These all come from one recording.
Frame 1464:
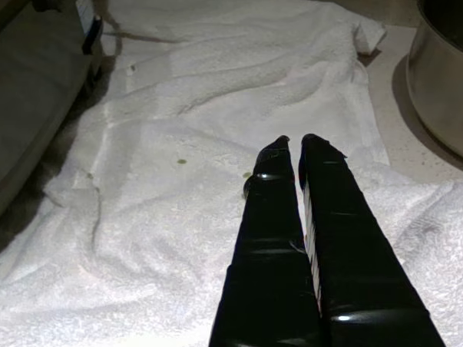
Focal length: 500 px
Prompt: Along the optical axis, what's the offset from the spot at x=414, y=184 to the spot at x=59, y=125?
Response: Approximately 65 mm.

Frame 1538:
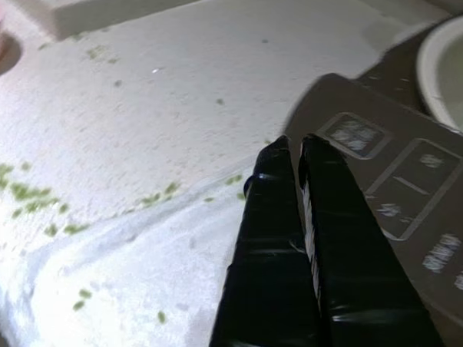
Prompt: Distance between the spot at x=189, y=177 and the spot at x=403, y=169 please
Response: They're about 275 mm apart.

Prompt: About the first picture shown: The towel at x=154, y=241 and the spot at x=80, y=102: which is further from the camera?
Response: That would be the spot at x=80, y=102.

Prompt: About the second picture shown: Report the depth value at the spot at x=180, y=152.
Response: Around 448 mm.

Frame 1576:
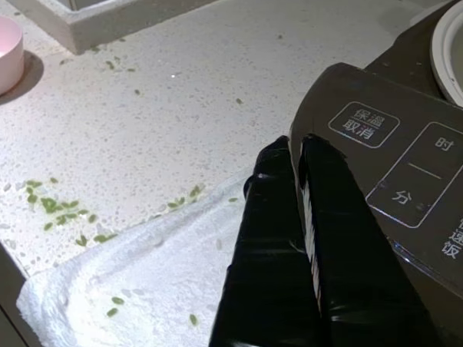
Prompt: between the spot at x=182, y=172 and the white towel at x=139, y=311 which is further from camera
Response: It's the spot at x=182, y=172.

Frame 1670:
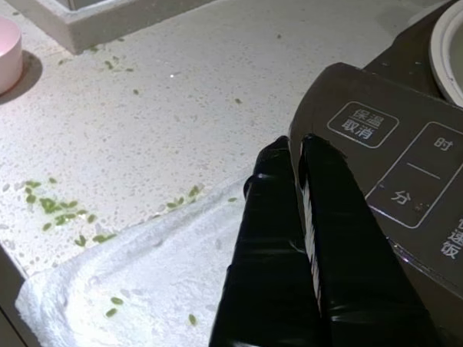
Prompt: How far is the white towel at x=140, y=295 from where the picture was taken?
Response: Roughly 342 mm from the viewpoint.

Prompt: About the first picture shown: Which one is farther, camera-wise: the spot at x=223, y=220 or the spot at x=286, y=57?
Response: The spot at x=286, y=57.

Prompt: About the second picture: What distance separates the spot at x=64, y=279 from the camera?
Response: Estimated at 342 mm.

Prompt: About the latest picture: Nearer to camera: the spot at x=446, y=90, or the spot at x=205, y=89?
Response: The spot at x=446, y=90 is nearer the lens.

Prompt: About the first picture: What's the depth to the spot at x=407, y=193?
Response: It's roughly 362 mm from the lens.

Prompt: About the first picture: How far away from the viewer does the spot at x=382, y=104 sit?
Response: About 516 mm.

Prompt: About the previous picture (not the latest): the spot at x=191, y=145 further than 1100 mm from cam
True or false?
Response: false

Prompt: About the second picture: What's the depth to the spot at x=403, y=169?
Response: Looks like 171 mm.

